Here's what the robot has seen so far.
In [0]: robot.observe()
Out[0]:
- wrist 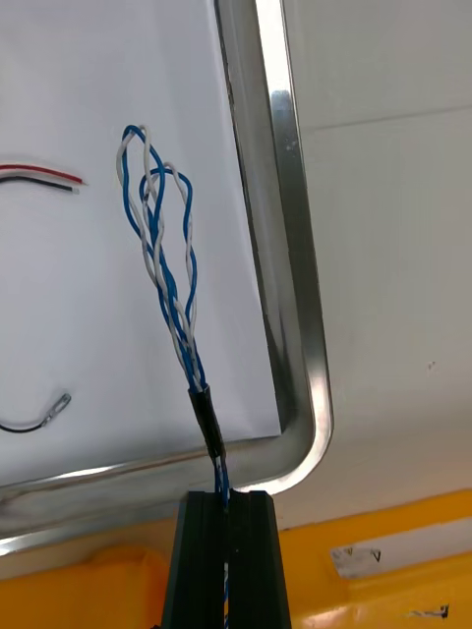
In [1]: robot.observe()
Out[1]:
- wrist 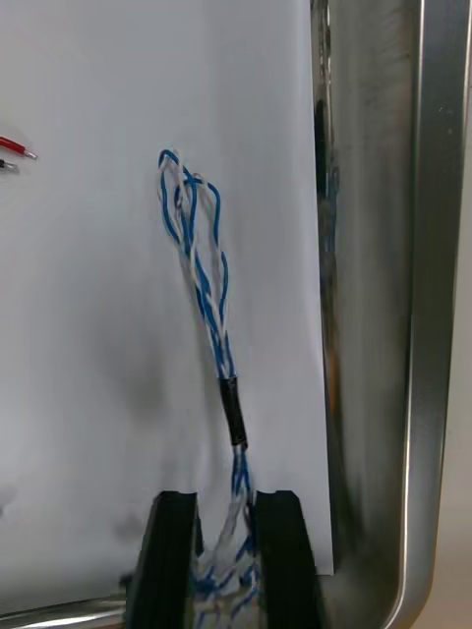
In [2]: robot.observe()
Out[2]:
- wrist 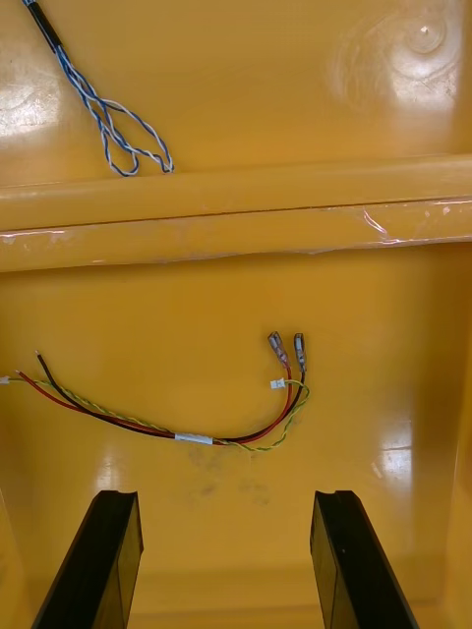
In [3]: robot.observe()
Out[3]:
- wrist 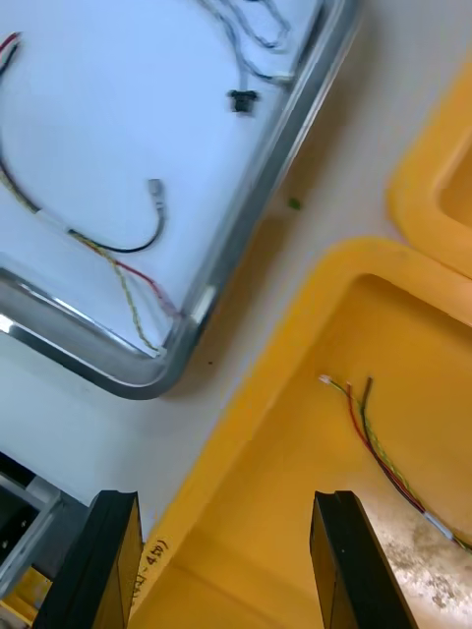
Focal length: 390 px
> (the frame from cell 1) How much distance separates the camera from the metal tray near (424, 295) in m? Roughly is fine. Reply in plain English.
The camera is 0.09m from the metal tray near (424, 295).
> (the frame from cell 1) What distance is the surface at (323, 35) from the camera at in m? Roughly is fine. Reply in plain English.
0.10m from the camera.
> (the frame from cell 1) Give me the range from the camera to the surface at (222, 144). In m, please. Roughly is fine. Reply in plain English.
Depth: 0.10m.
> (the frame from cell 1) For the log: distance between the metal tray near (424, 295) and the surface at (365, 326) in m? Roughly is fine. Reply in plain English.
approx 0.02m
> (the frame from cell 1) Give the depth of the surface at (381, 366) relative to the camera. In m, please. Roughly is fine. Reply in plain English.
It's about 0.10m away.
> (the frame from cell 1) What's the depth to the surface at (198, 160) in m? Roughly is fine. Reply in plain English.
It's 0.10m away.
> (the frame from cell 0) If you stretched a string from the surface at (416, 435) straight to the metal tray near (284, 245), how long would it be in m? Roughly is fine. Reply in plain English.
Around 0.16m, point to point.
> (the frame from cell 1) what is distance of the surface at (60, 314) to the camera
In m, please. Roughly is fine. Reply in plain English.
I'd estimate 0.11m.
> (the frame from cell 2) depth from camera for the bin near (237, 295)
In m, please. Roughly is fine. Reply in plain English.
Roughly 0.21m.
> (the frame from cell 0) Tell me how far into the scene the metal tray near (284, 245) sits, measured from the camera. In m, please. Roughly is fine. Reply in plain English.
I'd say 0.17m.
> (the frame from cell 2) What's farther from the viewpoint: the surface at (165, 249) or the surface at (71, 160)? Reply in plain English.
It would be the surface at (71, 160).
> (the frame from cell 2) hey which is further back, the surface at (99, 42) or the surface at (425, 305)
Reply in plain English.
That's the surface at (425, 305).
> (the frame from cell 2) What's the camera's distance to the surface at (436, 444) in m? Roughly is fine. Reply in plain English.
The camera is 0.24m from the surface at (436, 444).
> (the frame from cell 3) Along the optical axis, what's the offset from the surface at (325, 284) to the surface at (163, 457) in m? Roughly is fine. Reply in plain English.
The surface at (163, 457) is 0.12m farther back.
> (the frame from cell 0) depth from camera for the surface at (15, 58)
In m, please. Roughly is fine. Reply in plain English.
Somewhere near 0.17m.
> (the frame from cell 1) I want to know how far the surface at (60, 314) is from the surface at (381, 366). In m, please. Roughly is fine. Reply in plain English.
That's roughly 0.09m.
